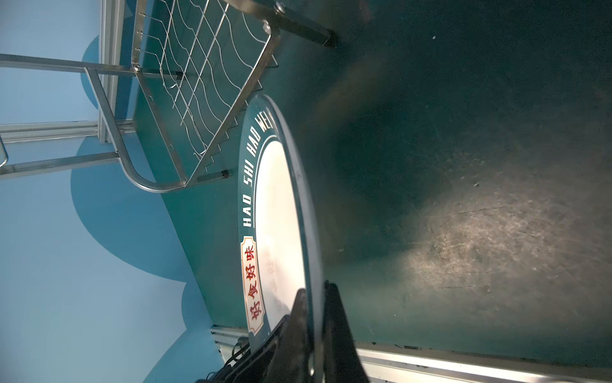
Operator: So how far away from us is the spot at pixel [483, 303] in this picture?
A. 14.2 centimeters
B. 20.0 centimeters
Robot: B.
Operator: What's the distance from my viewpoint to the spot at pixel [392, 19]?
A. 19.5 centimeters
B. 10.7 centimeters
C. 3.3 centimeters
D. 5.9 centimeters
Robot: A.
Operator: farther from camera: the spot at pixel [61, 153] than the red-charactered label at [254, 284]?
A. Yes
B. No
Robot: A.
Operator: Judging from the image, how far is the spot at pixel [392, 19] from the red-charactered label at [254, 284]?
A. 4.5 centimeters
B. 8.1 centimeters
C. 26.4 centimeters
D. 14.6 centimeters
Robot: C.
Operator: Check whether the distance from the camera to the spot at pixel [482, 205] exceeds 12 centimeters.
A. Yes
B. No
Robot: A.
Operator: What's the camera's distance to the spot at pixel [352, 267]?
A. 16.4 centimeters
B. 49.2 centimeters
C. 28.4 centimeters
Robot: C.
